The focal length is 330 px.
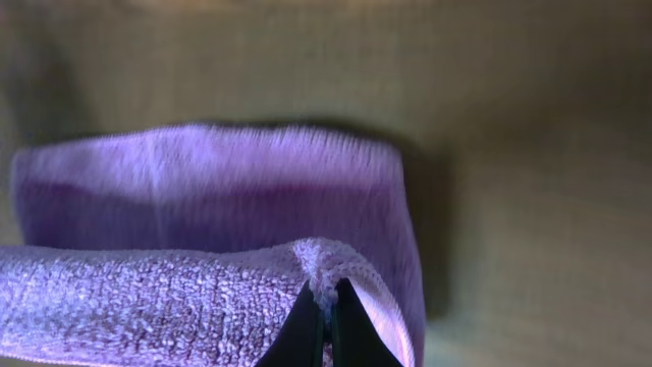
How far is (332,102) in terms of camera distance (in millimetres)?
179

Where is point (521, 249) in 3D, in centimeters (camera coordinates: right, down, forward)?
(9.4, 3.2, 15.5)

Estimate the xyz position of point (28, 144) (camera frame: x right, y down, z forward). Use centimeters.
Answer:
(-23.5, -3.0, 26.0)

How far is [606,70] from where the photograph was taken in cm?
13.9

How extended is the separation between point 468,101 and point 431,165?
3.5cm

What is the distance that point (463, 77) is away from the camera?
0.517ft

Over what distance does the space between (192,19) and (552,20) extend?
0.636 feet

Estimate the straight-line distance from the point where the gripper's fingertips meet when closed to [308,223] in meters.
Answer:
0.090

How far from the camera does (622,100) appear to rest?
138mm

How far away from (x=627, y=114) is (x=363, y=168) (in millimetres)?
115

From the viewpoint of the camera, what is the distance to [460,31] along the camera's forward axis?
156 mm

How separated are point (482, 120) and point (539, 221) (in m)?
0.054

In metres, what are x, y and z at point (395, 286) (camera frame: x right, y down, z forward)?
(0.037, 0.053, 0.168)

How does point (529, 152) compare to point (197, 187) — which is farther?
point (197, 187)

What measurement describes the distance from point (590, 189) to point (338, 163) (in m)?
0.115

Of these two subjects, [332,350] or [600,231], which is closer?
[332,350]

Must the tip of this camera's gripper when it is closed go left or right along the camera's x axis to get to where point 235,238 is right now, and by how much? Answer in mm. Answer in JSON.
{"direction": "left", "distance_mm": 52}

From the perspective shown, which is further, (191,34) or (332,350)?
(191,34)

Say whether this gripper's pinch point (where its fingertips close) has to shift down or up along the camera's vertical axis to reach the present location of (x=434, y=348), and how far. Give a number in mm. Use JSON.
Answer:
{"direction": "down", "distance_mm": 52}

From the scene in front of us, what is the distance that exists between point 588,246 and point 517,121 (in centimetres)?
6.4

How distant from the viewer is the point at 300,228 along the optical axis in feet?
0.610

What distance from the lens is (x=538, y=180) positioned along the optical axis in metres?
0.151

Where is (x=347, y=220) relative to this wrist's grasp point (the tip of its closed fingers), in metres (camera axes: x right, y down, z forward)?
(0.013, -0.014, 0.081)

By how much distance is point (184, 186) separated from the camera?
0.209 meters

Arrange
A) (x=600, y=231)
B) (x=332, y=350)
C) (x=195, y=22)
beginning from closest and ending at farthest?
(x=332, y=350), (x=600, y=231), (x=195, y=22)

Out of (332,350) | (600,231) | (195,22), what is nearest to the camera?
(332,350)

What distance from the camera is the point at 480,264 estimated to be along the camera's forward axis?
162 mm
